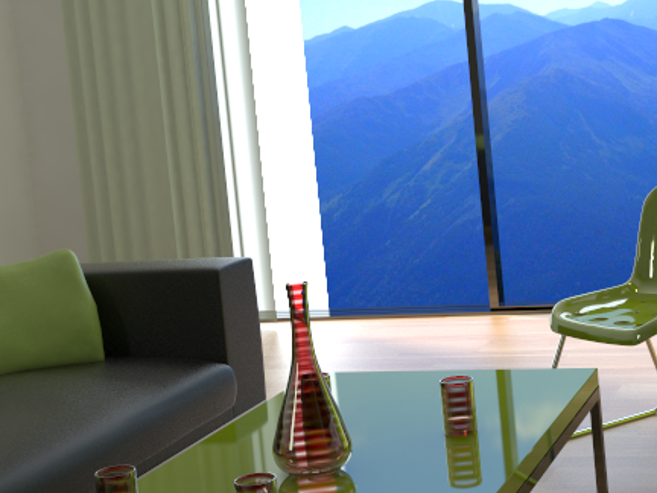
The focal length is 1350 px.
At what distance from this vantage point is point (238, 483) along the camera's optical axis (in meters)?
2.46

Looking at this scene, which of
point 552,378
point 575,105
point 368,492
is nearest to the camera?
point 368,492

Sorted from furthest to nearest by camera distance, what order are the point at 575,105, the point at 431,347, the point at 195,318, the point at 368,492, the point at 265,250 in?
the point at 575,105 > the point at 265,250 > the point at 431,347 > the point at 195,318 > the point at 368,492

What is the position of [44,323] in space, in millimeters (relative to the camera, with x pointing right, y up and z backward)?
(-843, -226, -4124)

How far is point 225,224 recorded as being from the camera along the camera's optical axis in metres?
6.57

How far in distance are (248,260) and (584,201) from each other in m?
8.32

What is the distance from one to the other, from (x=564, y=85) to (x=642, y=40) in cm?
81

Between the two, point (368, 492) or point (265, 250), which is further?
point (265, 250)

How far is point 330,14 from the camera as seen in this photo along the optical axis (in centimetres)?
1218

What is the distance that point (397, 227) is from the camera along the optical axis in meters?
12.5

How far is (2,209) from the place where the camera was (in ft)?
22.6

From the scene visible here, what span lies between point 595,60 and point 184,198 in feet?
20.9

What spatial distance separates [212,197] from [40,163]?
105 centimetres

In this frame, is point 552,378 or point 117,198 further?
point 117,198

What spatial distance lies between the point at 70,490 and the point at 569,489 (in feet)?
4.30

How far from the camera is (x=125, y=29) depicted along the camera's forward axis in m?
6.65

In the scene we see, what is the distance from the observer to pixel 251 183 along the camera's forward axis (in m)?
6.49

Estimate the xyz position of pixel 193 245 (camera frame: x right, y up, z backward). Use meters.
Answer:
(-0.65, 0.01, -6.65)

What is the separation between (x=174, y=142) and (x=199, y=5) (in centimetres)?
69

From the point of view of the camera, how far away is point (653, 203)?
13.4 feet

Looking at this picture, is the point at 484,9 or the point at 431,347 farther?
the point at 484,9

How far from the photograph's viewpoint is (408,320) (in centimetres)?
634

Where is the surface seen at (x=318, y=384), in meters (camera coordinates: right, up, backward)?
(-0.02, -0.28, -2.81)
